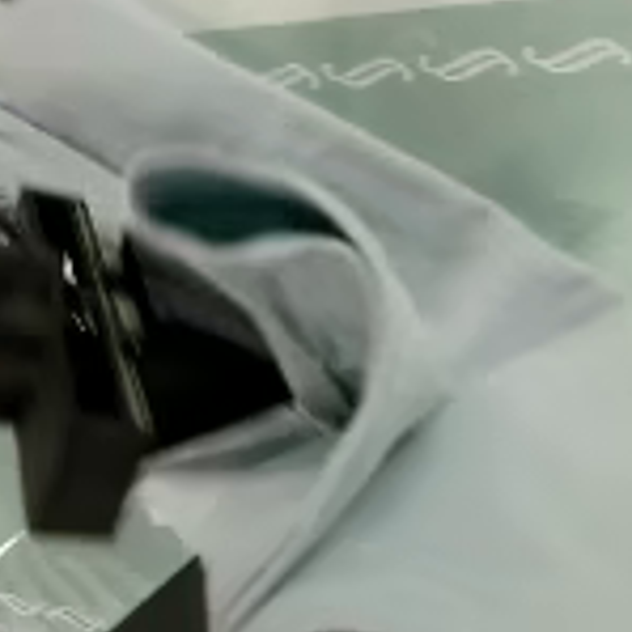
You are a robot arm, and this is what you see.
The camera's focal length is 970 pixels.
measured depth of the spot at (x=396, y=103): 35 cm
farther of the spot at (x=184, y=621) and the spot at (x=472, y=99): the spot at (x=472, y=99)
nearest pick (the spot at (x=19, y=600), the spot at (x=595, y=6)): the spot at (x=595, y=6)
the spot at (x=27, y=545) z-depth: 46 cm
the spot at (x=2, y=545) camera depth: 47 cm
line length the spot at (x=184, y=621) to the spot at (x=396, y=103): 24 cm
